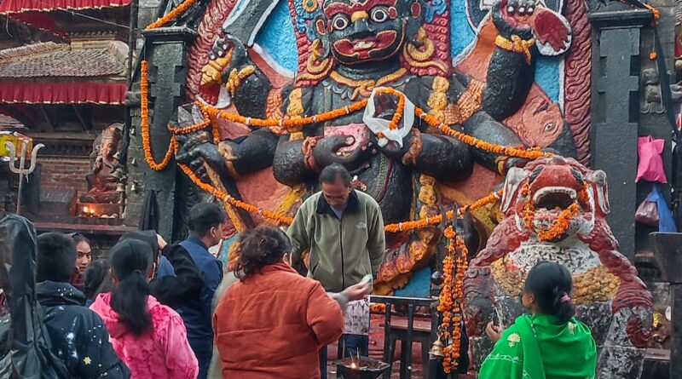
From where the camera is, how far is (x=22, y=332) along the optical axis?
2.66 metres

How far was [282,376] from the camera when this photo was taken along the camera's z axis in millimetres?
3322

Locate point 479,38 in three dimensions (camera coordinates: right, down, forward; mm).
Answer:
(1569, -1709, 8781)

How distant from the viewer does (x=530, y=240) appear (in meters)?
5.21

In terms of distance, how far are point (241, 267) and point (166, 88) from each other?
285 inches

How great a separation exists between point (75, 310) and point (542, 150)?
609cm

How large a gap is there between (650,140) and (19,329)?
6565 mm

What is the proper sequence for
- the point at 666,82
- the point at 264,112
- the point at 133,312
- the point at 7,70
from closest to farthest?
1. the point at 133,312
2. the point at 666,82
3. the point at 264,112
4. the point at 7,70

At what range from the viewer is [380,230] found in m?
5.16

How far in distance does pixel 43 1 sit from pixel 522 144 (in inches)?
537

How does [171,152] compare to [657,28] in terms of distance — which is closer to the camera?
[657,28]

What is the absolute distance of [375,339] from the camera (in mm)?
8320

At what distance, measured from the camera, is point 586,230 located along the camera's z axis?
510 cm

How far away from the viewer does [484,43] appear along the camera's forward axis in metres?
8.75

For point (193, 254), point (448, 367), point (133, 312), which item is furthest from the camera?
point (448, 367)

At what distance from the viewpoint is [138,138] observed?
1040cm

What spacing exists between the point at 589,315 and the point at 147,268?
2891 mm

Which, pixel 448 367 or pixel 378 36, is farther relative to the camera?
pixel 378 36

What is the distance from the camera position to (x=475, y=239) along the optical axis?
8.26m

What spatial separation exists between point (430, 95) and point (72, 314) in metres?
6.36

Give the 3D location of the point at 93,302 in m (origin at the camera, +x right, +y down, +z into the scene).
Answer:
(-1.23, 0.56, 3.85)

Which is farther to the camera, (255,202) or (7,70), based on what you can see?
(7,70)

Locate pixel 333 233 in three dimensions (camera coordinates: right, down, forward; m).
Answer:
(-0.05, 0.28, 4.98)
